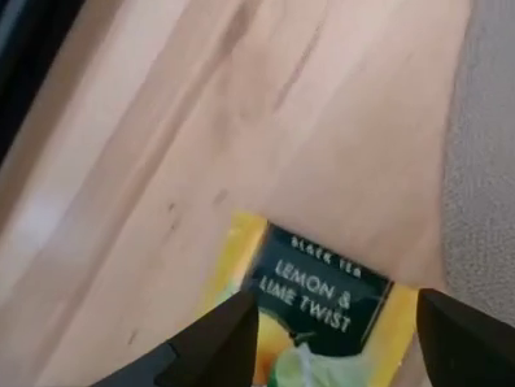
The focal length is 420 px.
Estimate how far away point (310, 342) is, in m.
0.119
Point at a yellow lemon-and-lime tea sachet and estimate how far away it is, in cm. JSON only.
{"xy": [337, 318], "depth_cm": 11.8}
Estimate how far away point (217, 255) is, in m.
0.134
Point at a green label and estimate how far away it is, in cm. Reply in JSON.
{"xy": [322, 292], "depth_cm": 11.9}
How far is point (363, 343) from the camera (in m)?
0.116
